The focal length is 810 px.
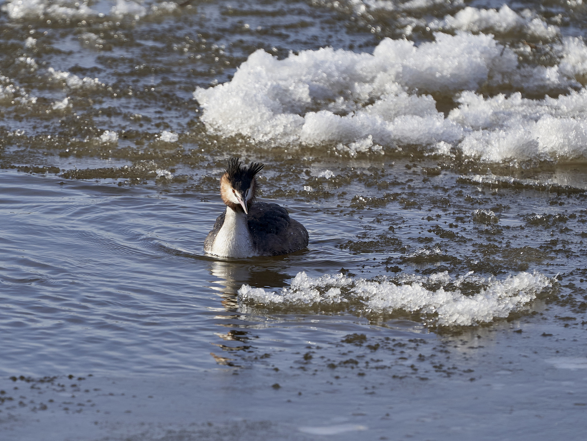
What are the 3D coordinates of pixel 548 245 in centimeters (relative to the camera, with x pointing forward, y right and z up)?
(800, 254, -25)

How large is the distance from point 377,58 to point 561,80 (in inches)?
129

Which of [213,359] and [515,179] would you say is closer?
[213,359]

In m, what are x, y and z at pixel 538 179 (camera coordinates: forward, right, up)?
(10.35, 3.15, 0.53)

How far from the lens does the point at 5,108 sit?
12366mm

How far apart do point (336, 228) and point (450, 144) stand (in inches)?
130

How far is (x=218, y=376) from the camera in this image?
544 centimetres

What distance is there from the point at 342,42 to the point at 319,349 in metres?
11.5

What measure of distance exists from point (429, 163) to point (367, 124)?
3.72ft

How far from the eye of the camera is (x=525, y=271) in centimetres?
731

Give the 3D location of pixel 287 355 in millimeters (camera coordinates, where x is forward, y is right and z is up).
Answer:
(5723, -39, -960)

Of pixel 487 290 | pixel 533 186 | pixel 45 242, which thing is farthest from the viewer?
pixel 533 186

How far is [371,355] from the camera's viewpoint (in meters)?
5.75

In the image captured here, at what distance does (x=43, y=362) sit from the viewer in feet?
18.2

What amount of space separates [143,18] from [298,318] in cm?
1224

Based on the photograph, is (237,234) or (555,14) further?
(555,14)

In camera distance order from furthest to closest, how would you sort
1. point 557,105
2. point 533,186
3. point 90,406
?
point 557,105, point 533,186, point 90,406

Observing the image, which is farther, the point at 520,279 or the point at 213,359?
the point at 520,279

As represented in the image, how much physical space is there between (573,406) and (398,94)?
850 cm

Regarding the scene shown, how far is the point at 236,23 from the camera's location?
17299 millimetres

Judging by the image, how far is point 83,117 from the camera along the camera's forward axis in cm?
1203

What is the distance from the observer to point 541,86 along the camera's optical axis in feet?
45.5

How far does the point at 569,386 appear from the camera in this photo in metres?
5.34
